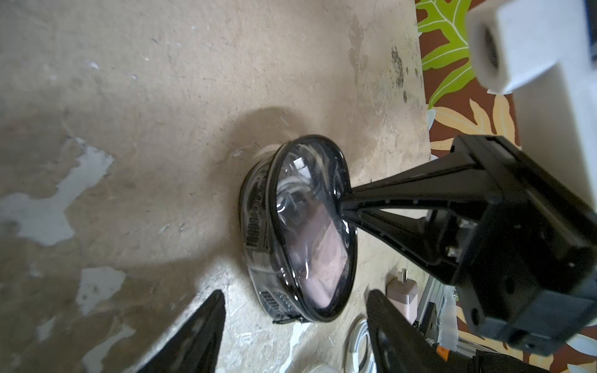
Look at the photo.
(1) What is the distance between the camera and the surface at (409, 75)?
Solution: Its depth is about 0.366 m.
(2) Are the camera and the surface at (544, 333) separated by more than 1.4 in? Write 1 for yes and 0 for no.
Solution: 1
